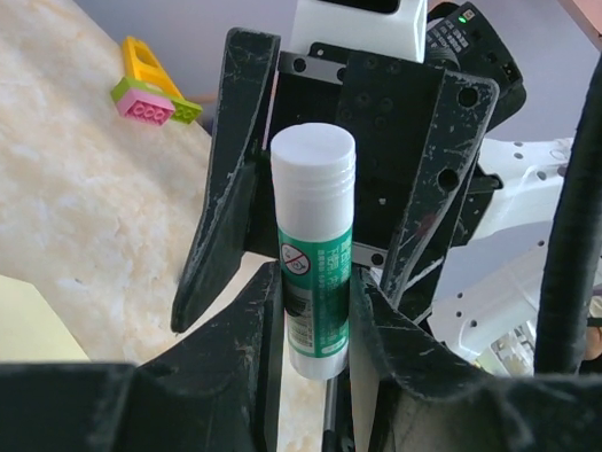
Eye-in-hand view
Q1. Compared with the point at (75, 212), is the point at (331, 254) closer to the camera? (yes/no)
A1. yes

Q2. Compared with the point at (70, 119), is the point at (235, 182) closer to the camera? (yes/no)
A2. yes

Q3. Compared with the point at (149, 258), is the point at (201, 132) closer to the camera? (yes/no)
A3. no

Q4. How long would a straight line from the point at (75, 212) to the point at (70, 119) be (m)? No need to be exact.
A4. Best guess: 0.13 m.

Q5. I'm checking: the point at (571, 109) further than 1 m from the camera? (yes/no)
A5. no

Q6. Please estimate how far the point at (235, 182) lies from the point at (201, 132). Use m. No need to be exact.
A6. approx 0.57 m

